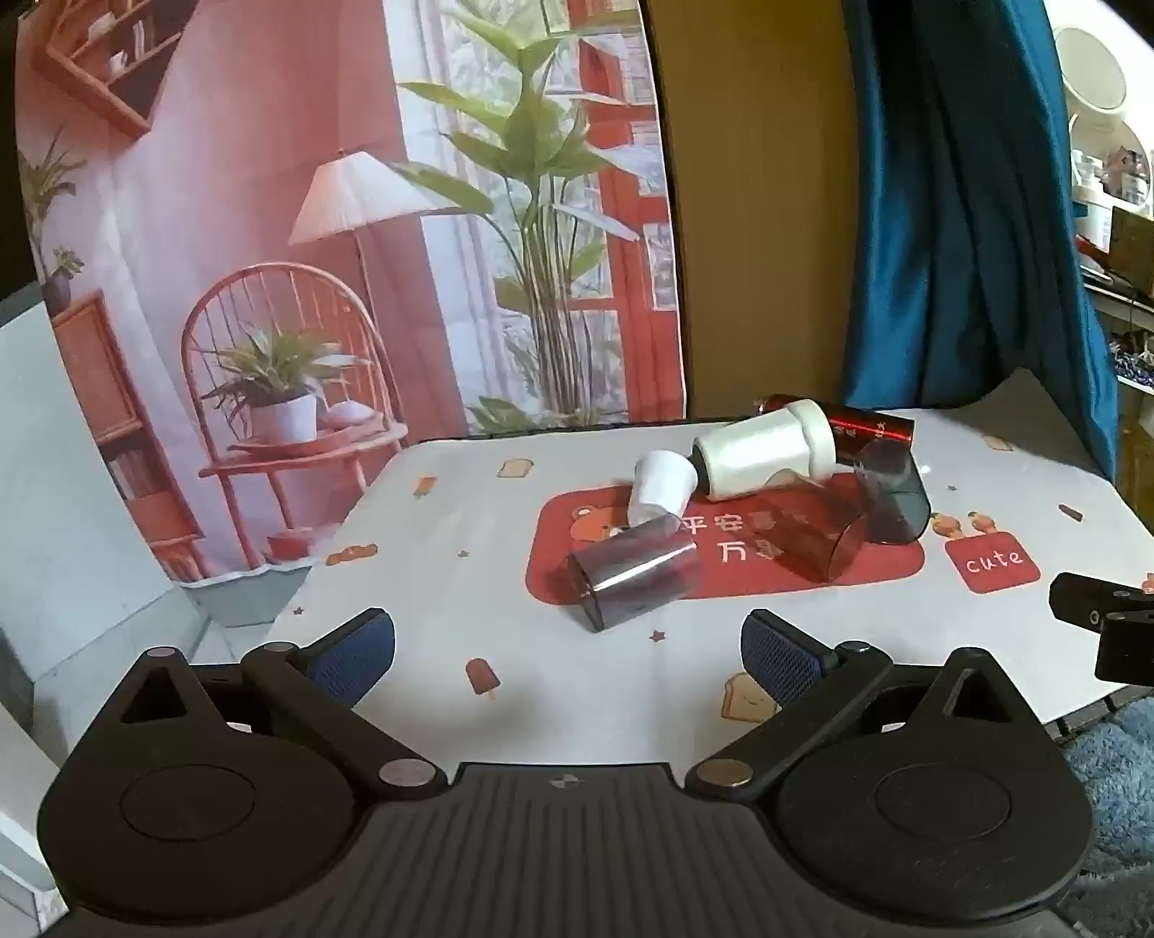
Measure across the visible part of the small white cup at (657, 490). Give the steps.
Physical size ≈ 5.6 cm
Endpoints: (633, 486), (690, 496)
Size in the image = √((690 − 633)² + (496 − 486)²) = 58 px
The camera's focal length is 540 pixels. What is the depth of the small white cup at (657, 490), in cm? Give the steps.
Depth = focal length × physical size ÷ size in the image = 540 × 5.6 ÷ 58 = 52.1 cm
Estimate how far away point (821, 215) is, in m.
0.59
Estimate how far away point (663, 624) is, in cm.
41.5
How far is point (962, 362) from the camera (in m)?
0.59
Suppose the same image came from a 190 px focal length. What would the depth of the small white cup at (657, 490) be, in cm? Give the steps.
Depth = focal length × physical size ÷ size in the image = 190 × 5.6 ÷ 58 = 18.3 cm
